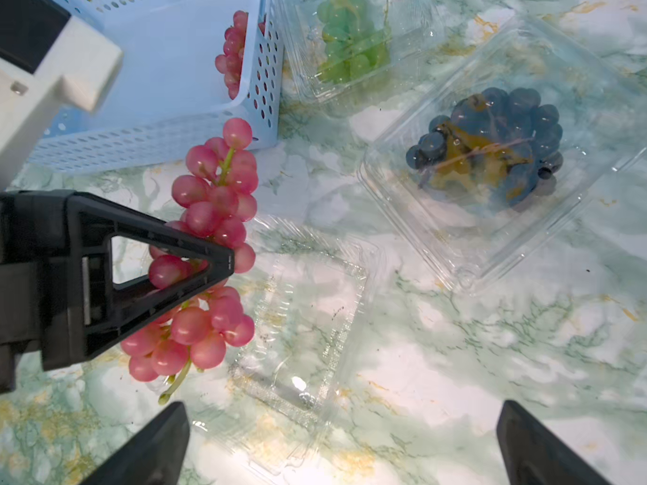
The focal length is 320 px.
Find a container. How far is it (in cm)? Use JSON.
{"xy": [479, 206], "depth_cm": 27.5}
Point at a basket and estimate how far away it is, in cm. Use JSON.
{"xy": [163, 6], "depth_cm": 45.3}
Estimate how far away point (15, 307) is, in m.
0.119
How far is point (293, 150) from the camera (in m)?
0.339
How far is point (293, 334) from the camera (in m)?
0.289
